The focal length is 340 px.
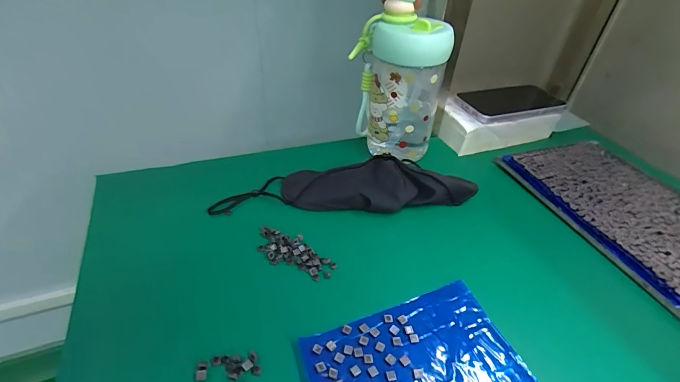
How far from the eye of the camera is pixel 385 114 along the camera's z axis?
413 millimetres

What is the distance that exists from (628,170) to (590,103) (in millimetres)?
151

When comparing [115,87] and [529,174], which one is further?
[115,87]

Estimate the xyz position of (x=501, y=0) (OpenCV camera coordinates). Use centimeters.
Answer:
(20.0, -23.7, 42.4)

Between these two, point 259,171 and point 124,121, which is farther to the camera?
point 124,121

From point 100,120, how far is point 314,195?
0.458 m

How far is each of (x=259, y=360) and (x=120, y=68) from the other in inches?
17.23

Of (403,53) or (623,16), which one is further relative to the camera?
(623,16)

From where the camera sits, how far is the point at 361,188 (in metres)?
0.371

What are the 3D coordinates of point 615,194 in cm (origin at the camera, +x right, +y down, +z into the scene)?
(32.6, 0.4, 40.6)

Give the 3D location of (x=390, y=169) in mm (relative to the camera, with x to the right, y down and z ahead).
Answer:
(57, -25, 386)

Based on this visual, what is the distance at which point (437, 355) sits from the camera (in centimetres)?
25.6

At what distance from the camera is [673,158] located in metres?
0.487

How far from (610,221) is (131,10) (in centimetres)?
54.0

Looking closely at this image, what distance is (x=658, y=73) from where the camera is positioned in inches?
18.57

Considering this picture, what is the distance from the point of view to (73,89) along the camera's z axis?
52.2 cm

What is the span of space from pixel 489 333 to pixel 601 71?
47.0cm

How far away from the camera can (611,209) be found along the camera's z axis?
15.12 inches

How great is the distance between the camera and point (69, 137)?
23.78 inches

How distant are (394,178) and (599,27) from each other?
1.293 feet

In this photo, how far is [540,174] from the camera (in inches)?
16.81

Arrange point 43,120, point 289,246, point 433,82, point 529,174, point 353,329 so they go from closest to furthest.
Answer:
1. point 353,329
2. point 289,246
3. point 433,82
4. point 529,174
5. point 43,120

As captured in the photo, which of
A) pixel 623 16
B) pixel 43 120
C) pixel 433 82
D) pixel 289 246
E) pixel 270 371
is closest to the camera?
pixel 270 371
